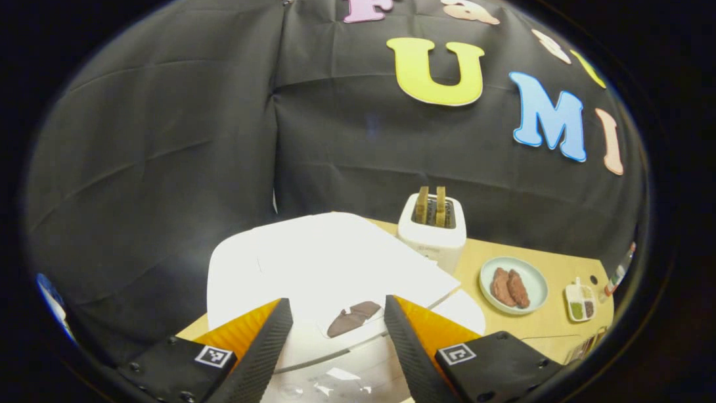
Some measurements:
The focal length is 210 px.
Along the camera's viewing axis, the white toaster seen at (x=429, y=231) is fourteen inches out.
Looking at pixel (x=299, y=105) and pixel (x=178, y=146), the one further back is pixel (x=299, y=105).
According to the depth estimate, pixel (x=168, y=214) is twenty inches from the camera.
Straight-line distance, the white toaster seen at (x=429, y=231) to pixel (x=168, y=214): thirty-one inches.
